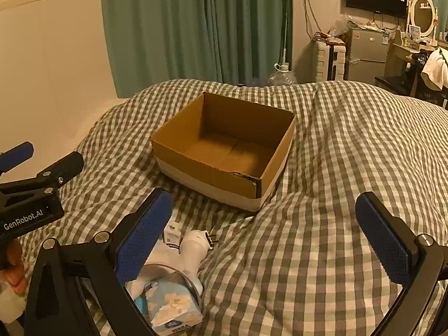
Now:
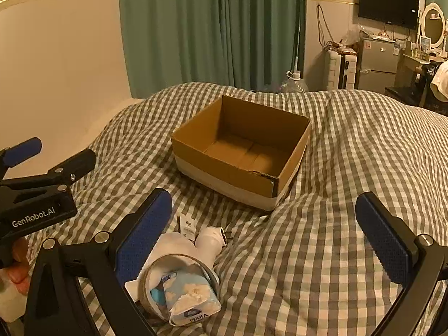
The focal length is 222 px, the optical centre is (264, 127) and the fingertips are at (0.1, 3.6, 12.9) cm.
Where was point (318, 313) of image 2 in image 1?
[304, 326]
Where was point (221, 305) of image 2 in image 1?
[203, 316]
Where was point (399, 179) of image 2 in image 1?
[390, 175]
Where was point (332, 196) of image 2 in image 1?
[318, 196]
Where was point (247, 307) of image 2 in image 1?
[229, 318]
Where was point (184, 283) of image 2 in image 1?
[165, 293]
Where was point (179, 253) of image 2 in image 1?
[159, 262]
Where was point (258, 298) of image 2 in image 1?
[241, 309]
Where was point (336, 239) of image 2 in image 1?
[322, 244]
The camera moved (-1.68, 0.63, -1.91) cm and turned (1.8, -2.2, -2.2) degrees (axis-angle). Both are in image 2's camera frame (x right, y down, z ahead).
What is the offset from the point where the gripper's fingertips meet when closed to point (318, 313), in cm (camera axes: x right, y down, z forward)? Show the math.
Same point in image 1: (304, 326)
Lens distortion: too large to triangulate
Depth: about 14.0 cm
Right of the camera: about 4.8 cm
Down from the camera: about 16.6 cm
Offset = (right, down, depth) - fingertips = (4.8, 16.6, 14.0) - (0.1, 3.6, 12.9) = (4.7, 13.0, 1.1) cm
Between the fingers? no
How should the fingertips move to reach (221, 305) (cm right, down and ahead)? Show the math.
Same point in image 1: (203, 316)
Lens distortion: too large to triangulate
Depth: about 15.9 cm
Right of the camera: about -4.2 cm
Down from the camera: about 17.3 cm
Offset = (right, down, depth) - fingertips = (-4.2, 17.3, 15.9) - (0.1, 3.6, 12.9) = (-4.3, 13.7, 3.0) cm
Between the fingers? no
